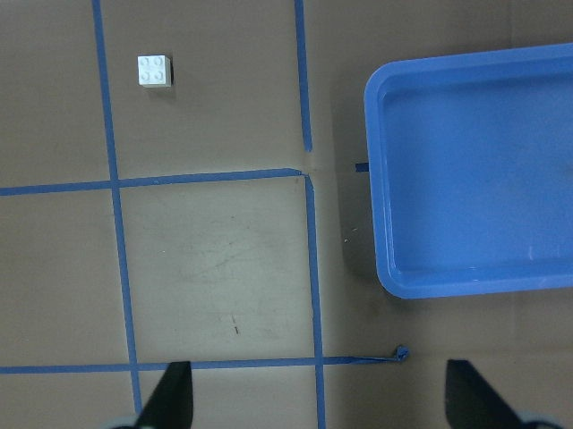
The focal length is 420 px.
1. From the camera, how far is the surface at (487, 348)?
509 mm
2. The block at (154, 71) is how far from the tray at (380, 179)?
290 mm
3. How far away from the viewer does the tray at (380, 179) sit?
463 mm
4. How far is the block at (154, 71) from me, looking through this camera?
484 mm
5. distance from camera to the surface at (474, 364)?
512 mm
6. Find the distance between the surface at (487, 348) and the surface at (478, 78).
323 mm
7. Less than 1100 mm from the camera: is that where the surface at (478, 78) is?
yep
